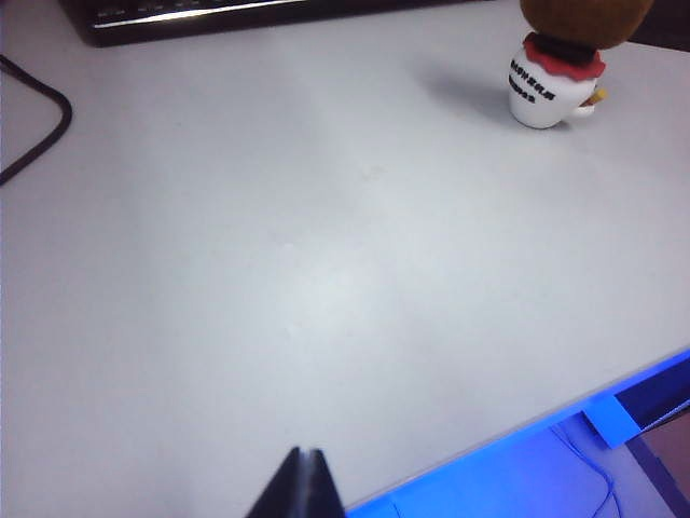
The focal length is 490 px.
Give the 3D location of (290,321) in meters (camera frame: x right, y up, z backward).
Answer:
(-0.026, -0.025, -0.203)

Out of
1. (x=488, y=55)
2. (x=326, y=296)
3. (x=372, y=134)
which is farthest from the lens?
(x=488, y=55)

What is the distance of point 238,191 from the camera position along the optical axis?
0.810ft

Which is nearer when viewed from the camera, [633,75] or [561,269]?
[561,269]

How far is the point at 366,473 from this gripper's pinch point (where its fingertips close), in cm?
8.3

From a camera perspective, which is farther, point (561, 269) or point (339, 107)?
point (339, 107)

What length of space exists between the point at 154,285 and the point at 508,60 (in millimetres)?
319

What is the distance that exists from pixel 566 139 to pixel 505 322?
0.548ft

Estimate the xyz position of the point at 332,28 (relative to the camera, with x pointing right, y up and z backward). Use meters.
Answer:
(-0.016, 0.177, -0.375)

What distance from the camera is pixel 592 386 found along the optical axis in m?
0.20

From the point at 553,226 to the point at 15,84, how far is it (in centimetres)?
30.9

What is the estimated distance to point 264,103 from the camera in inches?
11.78

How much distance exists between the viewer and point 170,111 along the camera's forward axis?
0.28 metres

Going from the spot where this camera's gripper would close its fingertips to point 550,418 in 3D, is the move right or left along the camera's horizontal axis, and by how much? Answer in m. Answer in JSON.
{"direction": "right", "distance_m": 0.087}

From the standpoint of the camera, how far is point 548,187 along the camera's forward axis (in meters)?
0.29

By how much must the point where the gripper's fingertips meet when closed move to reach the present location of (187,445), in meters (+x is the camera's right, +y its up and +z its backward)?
(-0.047, -0.024, -0.071)

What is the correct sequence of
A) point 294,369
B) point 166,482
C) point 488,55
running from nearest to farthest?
point 166,482, point 294,369, point 488,55

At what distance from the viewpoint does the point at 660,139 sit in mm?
343

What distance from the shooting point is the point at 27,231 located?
0.21 meters

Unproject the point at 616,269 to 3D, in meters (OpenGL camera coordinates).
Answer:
(0.134, -0.005, -0.252)

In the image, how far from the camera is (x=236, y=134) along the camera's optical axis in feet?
0.90

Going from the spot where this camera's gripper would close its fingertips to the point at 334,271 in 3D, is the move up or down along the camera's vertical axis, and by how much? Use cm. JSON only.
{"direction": "up", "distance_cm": 3.3}

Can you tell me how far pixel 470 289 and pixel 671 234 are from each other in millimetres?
137

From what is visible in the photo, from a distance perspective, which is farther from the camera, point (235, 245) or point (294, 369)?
point (235, 245)

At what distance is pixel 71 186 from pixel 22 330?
0.08 meters

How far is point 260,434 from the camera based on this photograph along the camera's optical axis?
0.563 ft

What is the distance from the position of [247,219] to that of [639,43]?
419 mm
